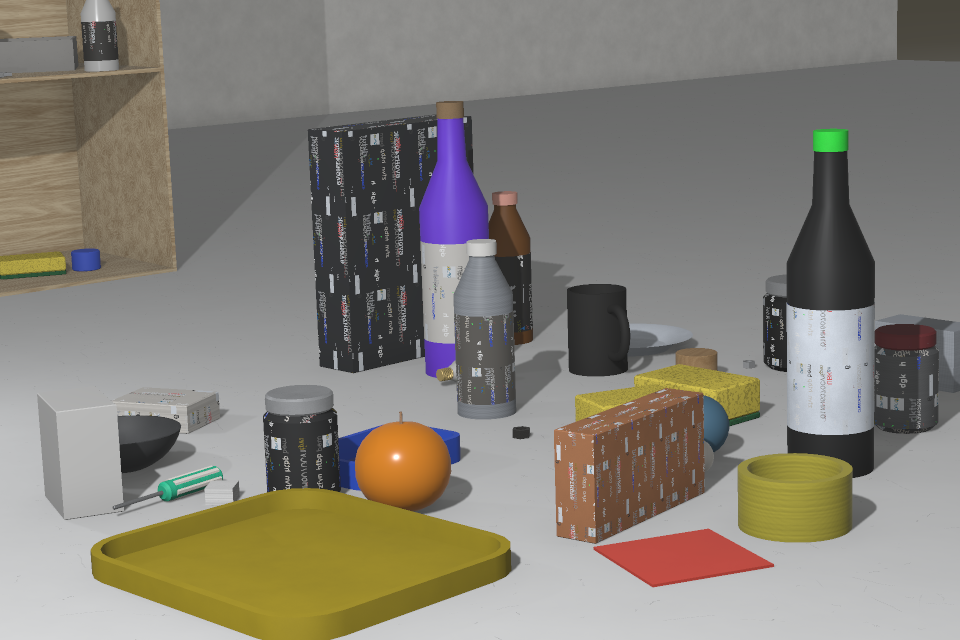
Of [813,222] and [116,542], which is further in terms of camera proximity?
[813,222]

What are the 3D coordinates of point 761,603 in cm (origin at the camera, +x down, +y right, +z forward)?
(20.2, 20.1, 138.3)

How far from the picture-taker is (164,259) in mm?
2936

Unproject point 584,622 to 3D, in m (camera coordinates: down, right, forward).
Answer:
(0.212, 0.073, 1.357)

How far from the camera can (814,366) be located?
1677 millimetres

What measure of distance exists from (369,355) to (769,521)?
764 millimetres

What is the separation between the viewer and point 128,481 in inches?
69.35

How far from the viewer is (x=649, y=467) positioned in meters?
1.586

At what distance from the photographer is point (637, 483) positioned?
5.161ft

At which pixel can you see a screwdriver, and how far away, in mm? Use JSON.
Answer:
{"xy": [181, 485], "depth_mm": 1692}

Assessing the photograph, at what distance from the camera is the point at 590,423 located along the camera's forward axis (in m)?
1.553

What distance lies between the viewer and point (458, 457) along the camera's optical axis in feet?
5.870

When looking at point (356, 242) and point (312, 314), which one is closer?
point (356, 242)

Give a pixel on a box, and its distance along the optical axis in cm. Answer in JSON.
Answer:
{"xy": [628, 464], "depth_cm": 156.0}

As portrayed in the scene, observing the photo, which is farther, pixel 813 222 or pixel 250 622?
pixel 813 222

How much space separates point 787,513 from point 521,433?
15.87 inches

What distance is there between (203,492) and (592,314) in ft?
1.836

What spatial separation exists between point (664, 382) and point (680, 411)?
0.294 metres

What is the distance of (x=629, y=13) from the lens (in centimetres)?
629.0
